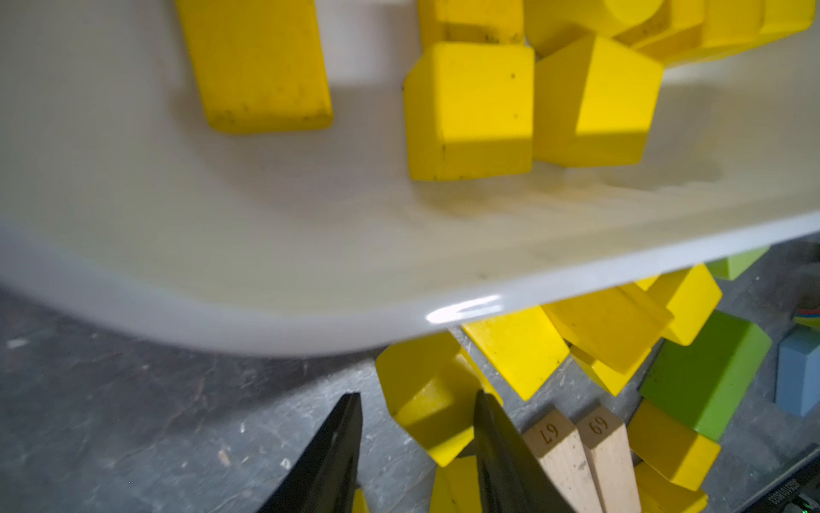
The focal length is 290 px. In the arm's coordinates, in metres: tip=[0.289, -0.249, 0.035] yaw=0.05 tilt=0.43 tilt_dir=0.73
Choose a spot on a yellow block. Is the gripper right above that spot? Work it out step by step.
Yellow block: at (425, 378)
Where the gripper would land: (413, 411)
Gap right in the picture ≈ 0.001 m
Gap up in the picture ≈ 0.016 m
Picture right, in the arm's axes = (cos(yaw), sin(yaw)) = (cos(0.05), sin(0.05)) = (0.999, 0.050)
Picture up, in the arm's axes = (-sin(yaw), cos(yaw)) = (-0.050, 0.999)
Move = gap right · picture right + gap up · picture up = 0.001 · (0.999, 0.050) + 0.016 · (-0.050, 0.999) = (0.000, 0.016) m
Goal = tip + move = (0.289, -0.249) + (0.000, 0.016) = (0.289, -0.233) m
Distance to move = √(0.000² + 0.016²) = 0.016 m
Lined up (within 0.02 m)? 0.016 < 0.02, so yes
